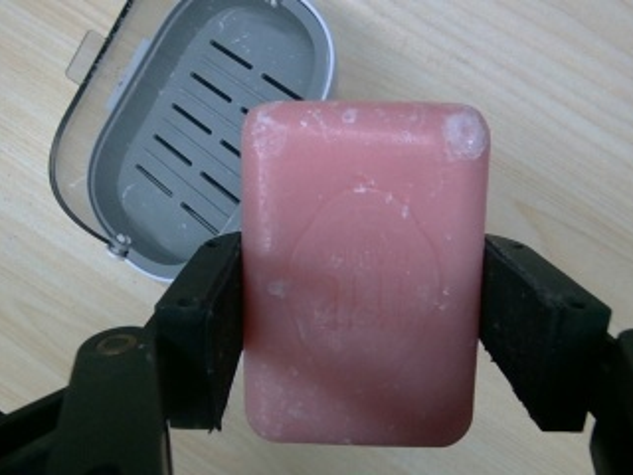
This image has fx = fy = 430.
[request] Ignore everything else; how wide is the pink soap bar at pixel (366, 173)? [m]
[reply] 0.048 m
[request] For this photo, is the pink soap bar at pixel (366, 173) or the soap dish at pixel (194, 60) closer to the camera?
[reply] the pink soap bar
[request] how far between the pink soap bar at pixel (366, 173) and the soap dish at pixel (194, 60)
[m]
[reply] 0.142 m
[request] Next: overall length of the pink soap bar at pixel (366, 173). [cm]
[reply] 7.1 cm
